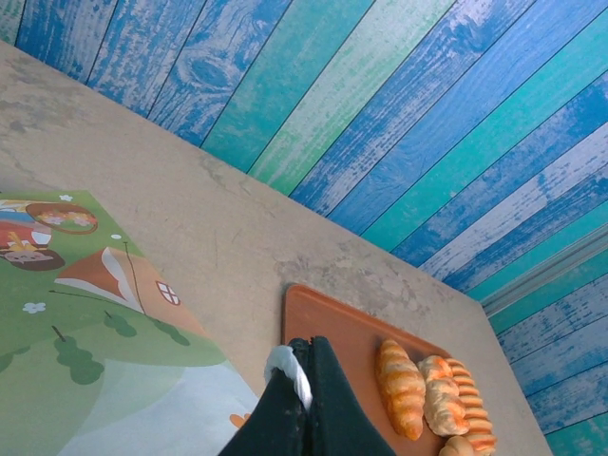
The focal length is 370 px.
In a list sorted by increasing x-coordinate, would an object exactly at the image centre come before or after the croissant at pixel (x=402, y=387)?
[a] before
[b] after
[a] before
Which side edge of the frame is the croissant farthest from: right or left?
[a] right
[b] left
[b] left
